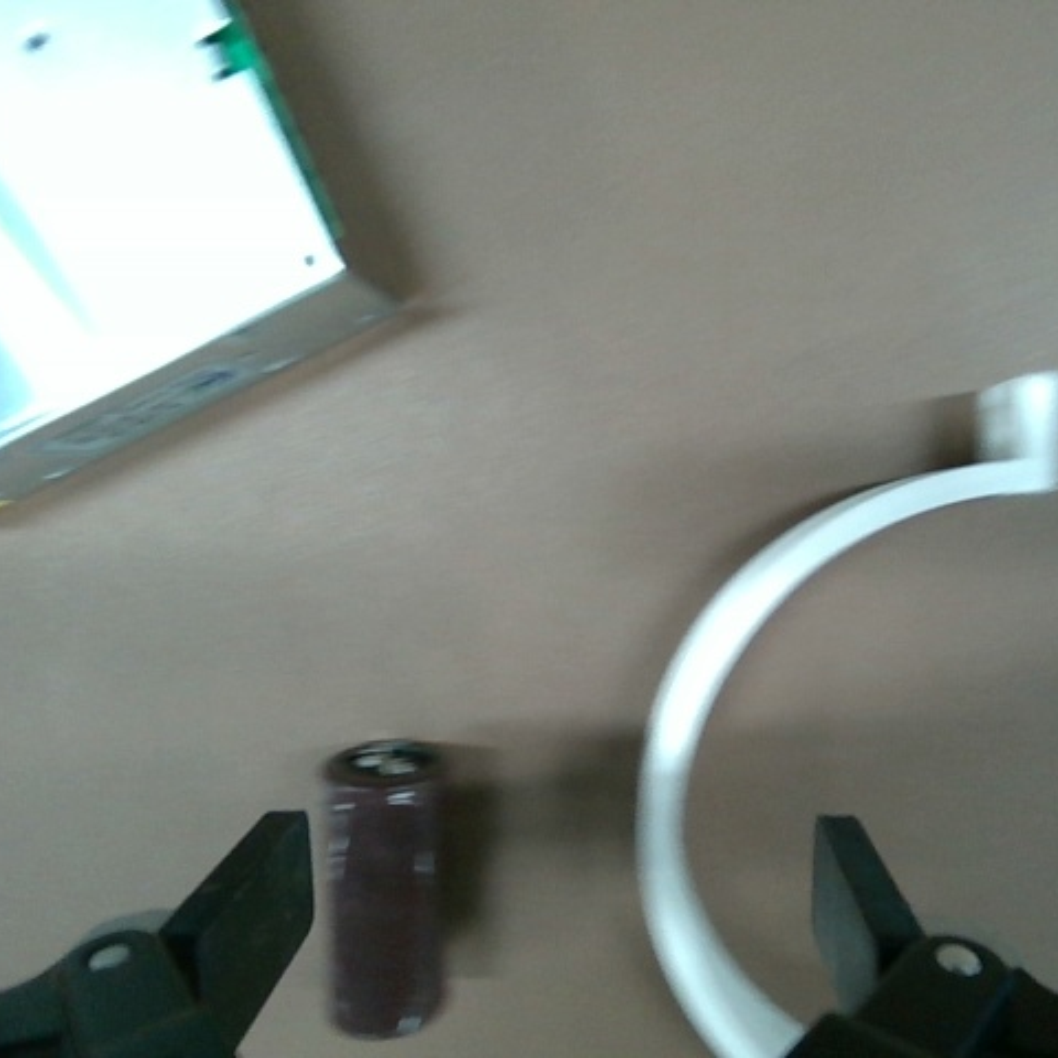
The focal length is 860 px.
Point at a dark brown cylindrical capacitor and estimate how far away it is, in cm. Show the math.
Position in the image: (384, 783)
Endpoints: (331, 889), (435, 889)
Size in pixels = 435 − 331 = 104 px
Real size ≈ 2.3 cm
Distance from the camera = focal length × real size ÷ size in pixels = 860 × 2.3 ÷ 104 = 19.0 cm
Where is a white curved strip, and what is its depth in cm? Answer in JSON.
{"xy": [732, 1015], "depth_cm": 19.7}
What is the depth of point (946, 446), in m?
0.203
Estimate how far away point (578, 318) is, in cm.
20.6
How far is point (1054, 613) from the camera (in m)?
0.205
